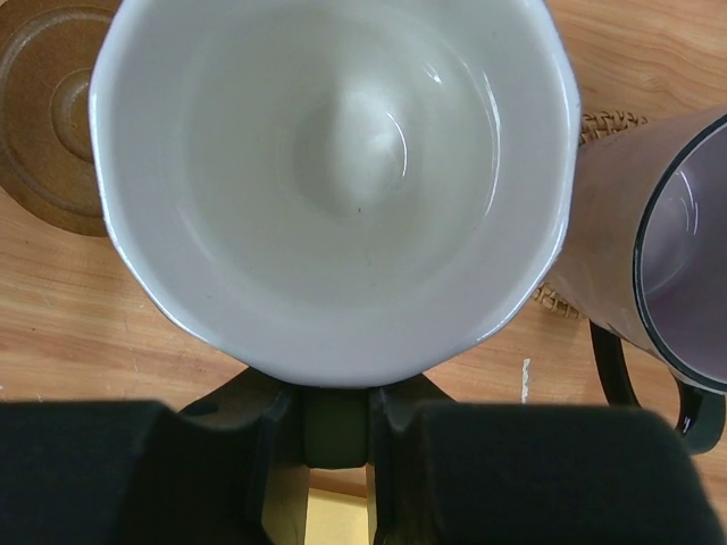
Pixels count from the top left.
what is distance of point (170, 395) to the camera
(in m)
Point (170, 395) sits about 0.231 meters away.

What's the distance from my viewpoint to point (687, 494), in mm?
Approximately 30 millimeters.

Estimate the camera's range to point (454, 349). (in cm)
8.0 centimeters from the camera.

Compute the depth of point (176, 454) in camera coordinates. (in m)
Somewhere near 0.038 meters.

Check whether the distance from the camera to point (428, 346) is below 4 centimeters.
Nope

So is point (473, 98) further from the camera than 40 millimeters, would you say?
Yep

